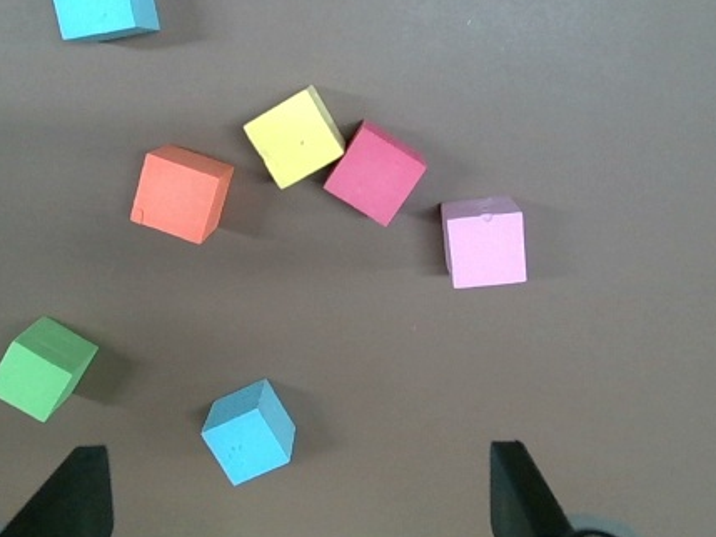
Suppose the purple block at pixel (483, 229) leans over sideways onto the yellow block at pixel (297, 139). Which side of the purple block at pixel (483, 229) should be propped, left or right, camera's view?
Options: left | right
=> left
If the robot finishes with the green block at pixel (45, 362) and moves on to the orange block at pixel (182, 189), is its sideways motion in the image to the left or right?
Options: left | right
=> right
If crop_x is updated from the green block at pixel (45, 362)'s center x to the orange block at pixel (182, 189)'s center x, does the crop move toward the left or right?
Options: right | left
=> right
